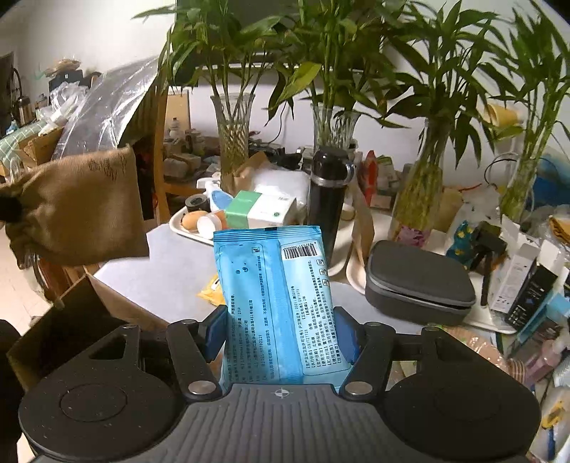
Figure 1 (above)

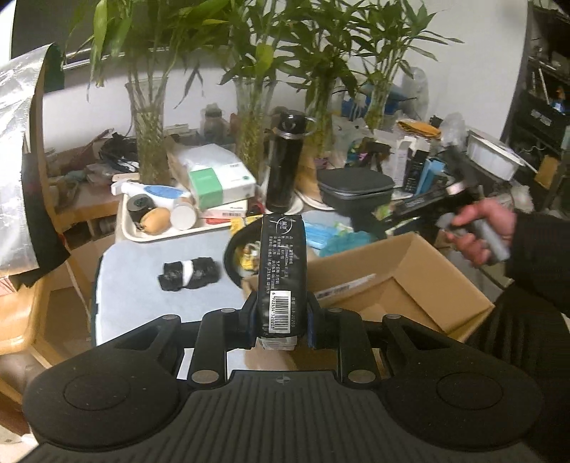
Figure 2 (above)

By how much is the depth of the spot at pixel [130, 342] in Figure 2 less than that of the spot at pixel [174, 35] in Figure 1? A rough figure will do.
34 centimetres
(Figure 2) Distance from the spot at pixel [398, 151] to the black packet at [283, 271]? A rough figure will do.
Approximately 75 centimetres
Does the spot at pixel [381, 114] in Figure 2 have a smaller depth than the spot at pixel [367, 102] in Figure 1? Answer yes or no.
No
